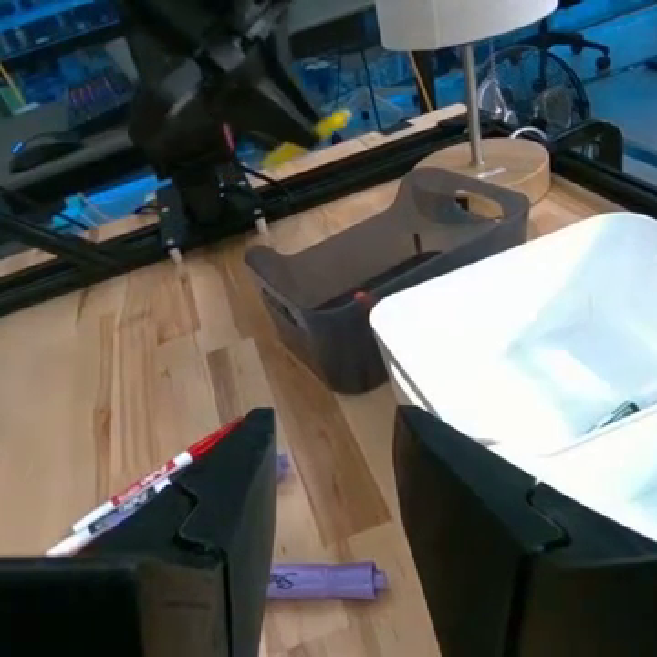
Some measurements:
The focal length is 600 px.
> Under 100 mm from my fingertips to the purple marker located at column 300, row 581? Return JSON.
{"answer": false}
